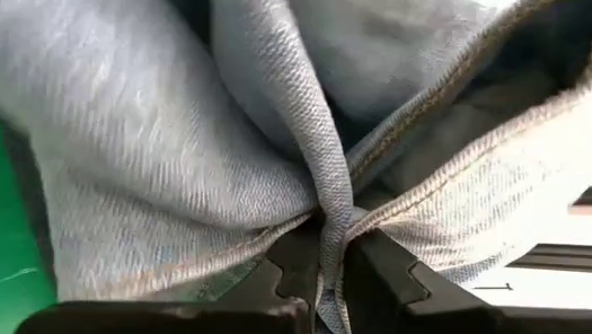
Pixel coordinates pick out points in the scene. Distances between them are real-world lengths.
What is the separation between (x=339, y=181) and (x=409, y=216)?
1.7 cm

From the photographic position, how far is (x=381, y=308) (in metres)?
0.065

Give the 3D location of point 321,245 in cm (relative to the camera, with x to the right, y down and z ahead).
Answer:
(0.6, 2.0, 9.1)

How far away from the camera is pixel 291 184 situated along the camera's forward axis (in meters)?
0.092

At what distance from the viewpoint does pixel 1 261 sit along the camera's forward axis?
0.584 feet

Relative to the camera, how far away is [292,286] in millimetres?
63

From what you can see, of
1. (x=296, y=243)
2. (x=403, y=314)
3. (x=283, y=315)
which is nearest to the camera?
(x=283, y=315)

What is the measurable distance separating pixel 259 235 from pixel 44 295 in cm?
17.2

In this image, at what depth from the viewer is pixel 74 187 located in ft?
0.303

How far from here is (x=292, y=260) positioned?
0.238 feet

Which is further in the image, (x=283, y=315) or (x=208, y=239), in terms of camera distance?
(x=208, y=239)

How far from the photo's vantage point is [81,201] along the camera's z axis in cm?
9.3

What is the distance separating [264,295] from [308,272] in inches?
0.44

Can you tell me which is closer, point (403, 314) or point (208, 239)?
point (403, 314)

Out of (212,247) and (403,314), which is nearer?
(403,314)

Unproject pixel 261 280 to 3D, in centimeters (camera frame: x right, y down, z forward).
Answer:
(-0.6, 2.0, 6.4)

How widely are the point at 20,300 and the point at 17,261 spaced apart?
0.82 inches

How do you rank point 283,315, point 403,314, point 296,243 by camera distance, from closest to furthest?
point 283,315, point 403,314, point 296,243

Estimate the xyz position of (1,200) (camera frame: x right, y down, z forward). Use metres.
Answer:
(-0.149, 0.017, 0.178)

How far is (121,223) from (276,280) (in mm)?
52

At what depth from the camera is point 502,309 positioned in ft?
0.115

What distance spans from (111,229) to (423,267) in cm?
7.7

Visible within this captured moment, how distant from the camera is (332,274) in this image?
9.1 cm
